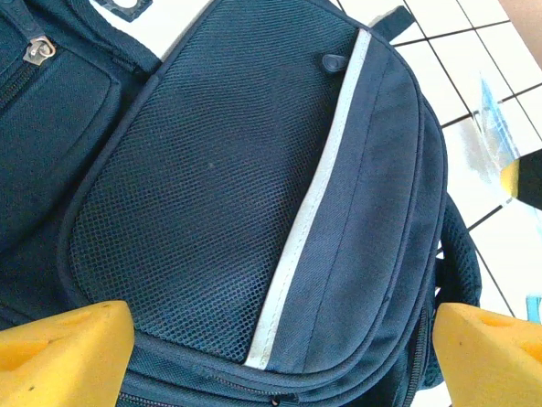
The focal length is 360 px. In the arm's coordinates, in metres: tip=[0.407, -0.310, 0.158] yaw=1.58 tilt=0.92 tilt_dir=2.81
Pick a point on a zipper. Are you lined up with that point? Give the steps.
Zipper: pixel (420, 351)
Where the gripper would land if lowered straight down: (212, 327)
Error right in the image ≈ 0.126 m
Error up in the image ≈ -0.011 m
Image right, in the arm's axes = (cos(yaw), sin(yaw)) = (cos(1.58), sin(1.58)) = (-0.009, 1.000)
Image up, in the arm's axes = (-sin(yaw), cos(yaw)) = (-1.000, -0.009)
Move = error right * image right + error up * image up = 0.126 * (-0.009, 1.000) + (-0.011) * (-1.000, -0.009) = (0.010, 0.126) m
Target = tip + move = (0.407, -0.310) + (0.010, 0.126) = (0.417, -0.184) m
Length of the move = sqrt(0.010^2 + 0.126^2) = 0.126 m
Lined up (within 0.02 m)? 0.126 >= 0.02, so no
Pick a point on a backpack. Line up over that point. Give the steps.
Backpack: pixel (254, 196)
Where the gripper would land if lowered straight down: (212, 327)
Error right in the image ≈ 0.018 m
Error up in the image ≈ 0.064 m
Image right, in the arm's axes = (cos(yaw), sin(yaw)) = (cos(1.58), sin(1.58)) = (-0.009, 1.000)
Image up, in the arm's axes = (-sin(yaw), cos(yaw)) = (-1.000, -0.009)
Move = error right * image right + error up * image up = 0.018 * (-0.009, 1.000) + 0.064 * (-1.000, -0.009) = (-0.064, 0.017) m
Target = tip + move = (0.407, -0.310) + (-0.064, 0.017) = (0.343, -0.293) m
Length of the move = sqrt((-0.064)^2 + 0.017^2) = 0.066 m
Lined up before the move (within 0.02 m)? 0.066 >= 0.02, so no
